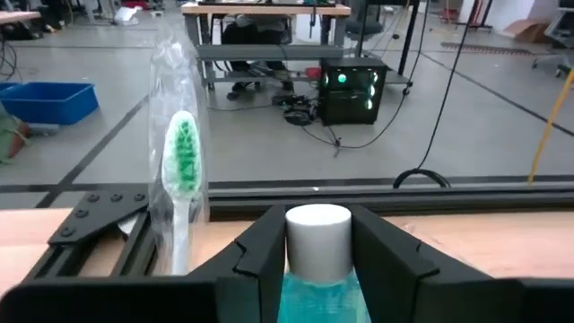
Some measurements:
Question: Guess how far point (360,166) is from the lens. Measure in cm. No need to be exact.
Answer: Around 186cm

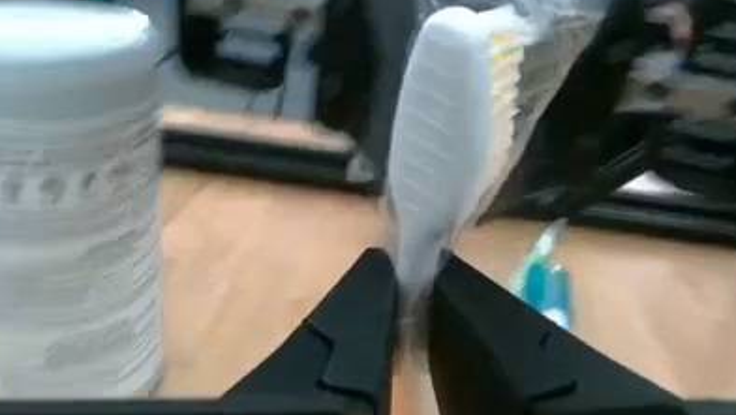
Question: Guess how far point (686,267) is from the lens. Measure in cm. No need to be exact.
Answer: Around 58cm

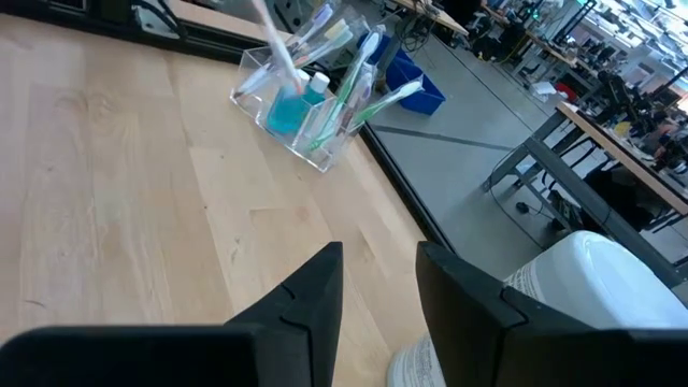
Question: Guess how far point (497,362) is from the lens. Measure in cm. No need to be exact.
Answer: Around 6cm

